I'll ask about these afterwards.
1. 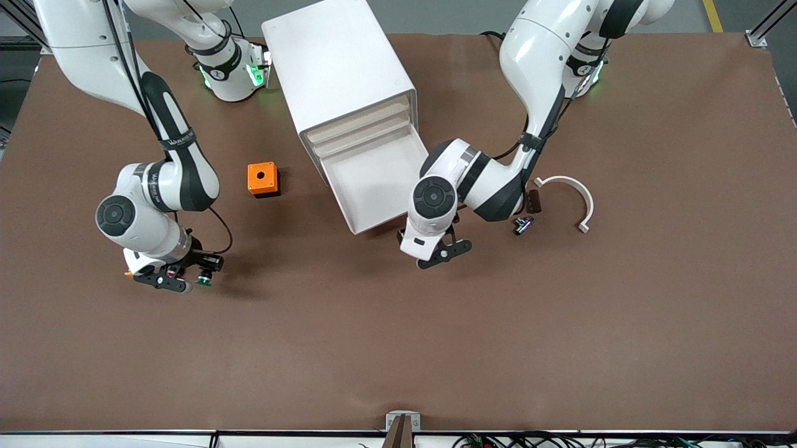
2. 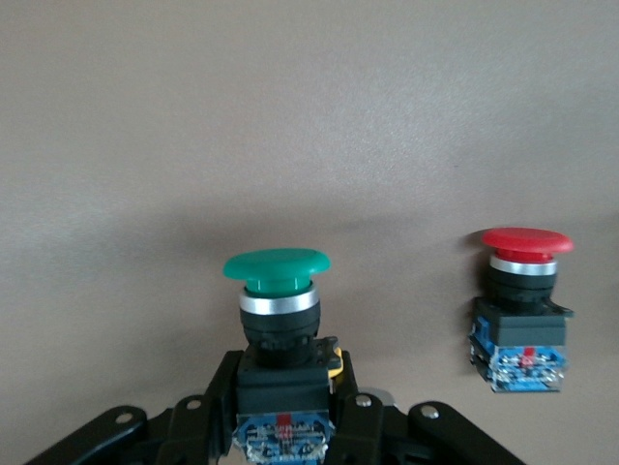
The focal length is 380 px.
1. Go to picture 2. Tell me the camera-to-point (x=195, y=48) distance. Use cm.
18.6
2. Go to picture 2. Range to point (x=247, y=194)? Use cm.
19.5
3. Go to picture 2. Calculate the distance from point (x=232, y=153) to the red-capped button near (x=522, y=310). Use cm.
16.3
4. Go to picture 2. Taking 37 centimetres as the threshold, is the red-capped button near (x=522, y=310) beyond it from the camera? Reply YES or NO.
NO
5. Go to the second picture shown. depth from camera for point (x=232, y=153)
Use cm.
19.3
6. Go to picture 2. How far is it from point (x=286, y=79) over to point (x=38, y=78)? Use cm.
12.6
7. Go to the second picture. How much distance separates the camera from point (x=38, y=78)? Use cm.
18.8
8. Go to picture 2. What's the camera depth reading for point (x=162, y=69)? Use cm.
18.8
